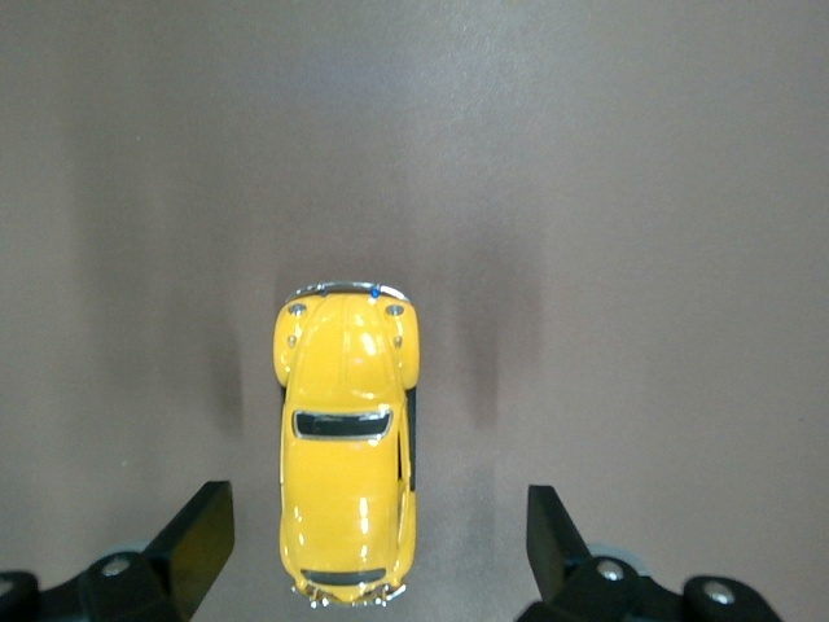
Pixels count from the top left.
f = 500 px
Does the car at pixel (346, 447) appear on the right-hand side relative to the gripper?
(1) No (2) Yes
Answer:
(1)
